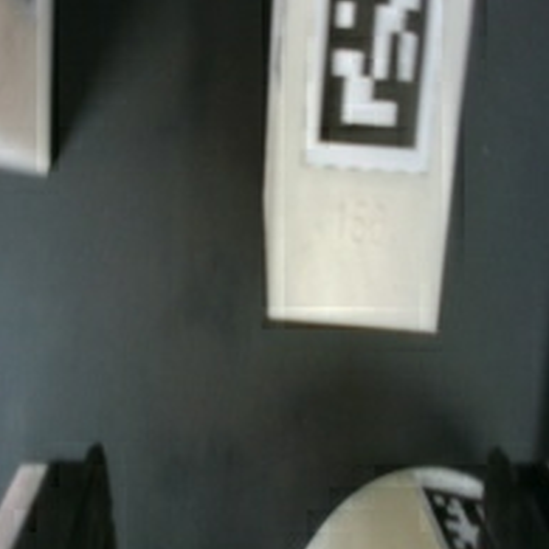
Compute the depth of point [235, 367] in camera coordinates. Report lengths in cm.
About 13 cm.
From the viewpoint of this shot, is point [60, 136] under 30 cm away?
Yes.
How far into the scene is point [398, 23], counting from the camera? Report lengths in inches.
It's roughly 3 in from the lens.
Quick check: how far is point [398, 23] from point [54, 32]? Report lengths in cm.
Around 8 cm.
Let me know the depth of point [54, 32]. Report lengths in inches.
4 in, roughly.
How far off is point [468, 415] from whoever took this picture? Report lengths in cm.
Estimated at 14 cm.
